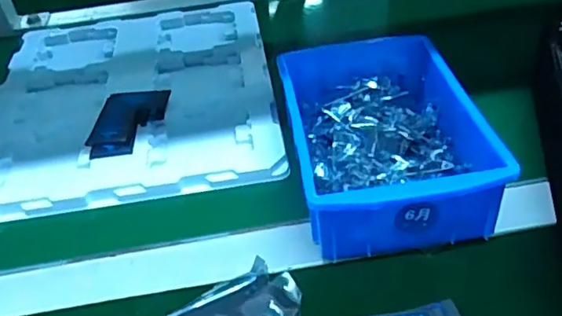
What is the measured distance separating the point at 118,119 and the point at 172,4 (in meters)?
0.28

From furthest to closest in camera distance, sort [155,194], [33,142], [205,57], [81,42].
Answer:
[81,42] → [205,57] → [33,142] → [155,194]

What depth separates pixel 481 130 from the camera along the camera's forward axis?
1.283 ft

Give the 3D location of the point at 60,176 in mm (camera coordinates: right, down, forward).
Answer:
(-189, 16, 488)

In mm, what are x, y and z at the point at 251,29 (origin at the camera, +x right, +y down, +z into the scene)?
(-34, -147, 651)

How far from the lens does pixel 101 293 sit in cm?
39.1

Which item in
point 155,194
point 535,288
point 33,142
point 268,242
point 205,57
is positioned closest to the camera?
point 535,288

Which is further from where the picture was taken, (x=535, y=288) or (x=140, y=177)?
(x=140, y=177)

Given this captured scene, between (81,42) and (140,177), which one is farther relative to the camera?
(81,42)

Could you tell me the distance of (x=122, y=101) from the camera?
538 millimetres

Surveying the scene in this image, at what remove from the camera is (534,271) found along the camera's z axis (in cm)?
37.0

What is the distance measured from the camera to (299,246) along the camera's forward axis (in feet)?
1.32

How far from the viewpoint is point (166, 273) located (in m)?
0.40

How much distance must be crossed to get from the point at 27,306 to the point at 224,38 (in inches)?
14.42

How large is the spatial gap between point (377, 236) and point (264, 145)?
0.475ft

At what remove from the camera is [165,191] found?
459mm

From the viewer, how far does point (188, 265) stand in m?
0.41

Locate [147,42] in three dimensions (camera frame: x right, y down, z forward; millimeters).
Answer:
(-154, -132, 655)

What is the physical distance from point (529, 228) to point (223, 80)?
31.7cm

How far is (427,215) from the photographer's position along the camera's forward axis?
0.37 m

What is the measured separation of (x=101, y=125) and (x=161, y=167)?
0.252 ft

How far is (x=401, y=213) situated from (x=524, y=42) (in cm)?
33.5

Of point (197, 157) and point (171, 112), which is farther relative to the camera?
point (171, 112)
